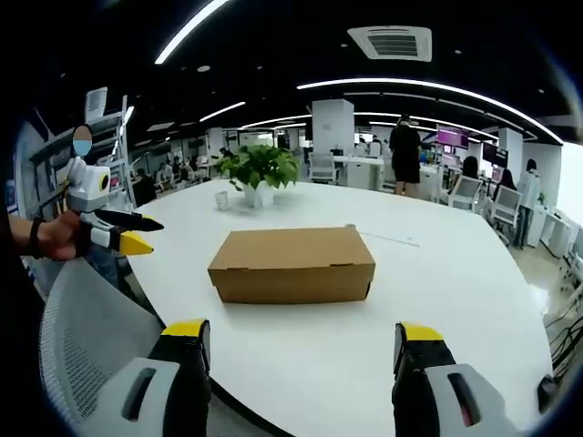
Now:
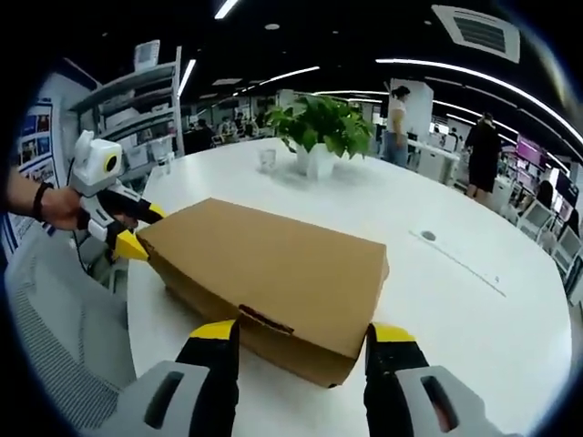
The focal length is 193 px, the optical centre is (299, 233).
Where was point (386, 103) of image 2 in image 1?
[310, 125]
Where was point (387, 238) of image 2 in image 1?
hidden
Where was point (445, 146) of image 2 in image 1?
[371, 153]
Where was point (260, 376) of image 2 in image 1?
[271, 313]
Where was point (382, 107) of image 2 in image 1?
[306, 130]
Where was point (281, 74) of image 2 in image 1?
[210, 113]
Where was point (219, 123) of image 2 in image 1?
[156, 170]
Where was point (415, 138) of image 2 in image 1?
[341, 153]
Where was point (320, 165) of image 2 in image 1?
[263, 197]
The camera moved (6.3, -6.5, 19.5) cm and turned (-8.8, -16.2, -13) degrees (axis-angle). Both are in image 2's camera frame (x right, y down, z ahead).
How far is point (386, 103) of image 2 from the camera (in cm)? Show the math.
Same point in image 1: (310, 125)
Lens distortion: too large to triangulate
Depth by eye ≈ 429.0 cm
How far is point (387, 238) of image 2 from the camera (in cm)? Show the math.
Same point in image 1: hidden, so can't triangulate
Depth by eye ≈ 37.5 cm
